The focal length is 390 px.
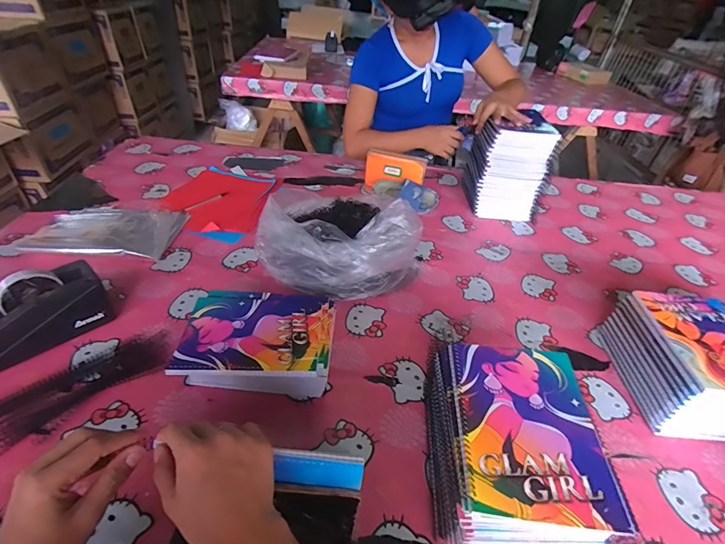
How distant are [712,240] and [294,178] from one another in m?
1.20

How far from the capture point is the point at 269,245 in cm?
74.1

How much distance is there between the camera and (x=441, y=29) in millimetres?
1140

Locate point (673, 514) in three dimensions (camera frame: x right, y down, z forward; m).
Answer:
(0.403, 0.314, 0.502)

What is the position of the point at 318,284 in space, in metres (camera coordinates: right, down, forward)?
(-0.083, 0.024, 0.733)

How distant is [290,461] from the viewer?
370mm

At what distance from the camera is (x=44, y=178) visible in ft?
6.74

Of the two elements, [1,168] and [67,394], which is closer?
[67,394]

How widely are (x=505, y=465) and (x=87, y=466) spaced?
0.38m

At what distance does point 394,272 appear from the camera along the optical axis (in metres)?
0.75

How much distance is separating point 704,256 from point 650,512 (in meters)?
0.82

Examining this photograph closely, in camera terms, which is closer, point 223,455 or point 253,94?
point 223,455

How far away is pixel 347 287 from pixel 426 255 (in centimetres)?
25.5

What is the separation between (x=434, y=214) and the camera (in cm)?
105.4

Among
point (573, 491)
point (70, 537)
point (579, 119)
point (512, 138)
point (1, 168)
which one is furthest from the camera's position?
point (579, 119)

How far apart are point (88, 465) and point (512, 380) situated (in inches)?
16.96

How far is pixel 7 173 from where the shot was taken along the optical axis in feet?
6.28

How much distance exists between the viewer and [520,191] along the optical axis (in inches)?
40.46

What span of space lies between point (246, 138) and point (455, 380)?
7.882ft

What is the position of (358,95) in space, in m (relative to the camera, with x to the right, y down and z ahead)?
(-0.012, -0.527, 1.156)

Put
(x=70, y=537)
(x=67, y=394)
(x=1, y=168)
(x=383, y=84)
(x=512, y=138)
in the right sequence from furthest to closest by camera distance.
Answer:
(x=1, y=168) > (x=383, y=84) > (x=512, y=138) > (x=67, y=394) > (x=70, y=537)

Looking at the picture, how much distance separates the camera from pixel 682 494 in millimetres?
523
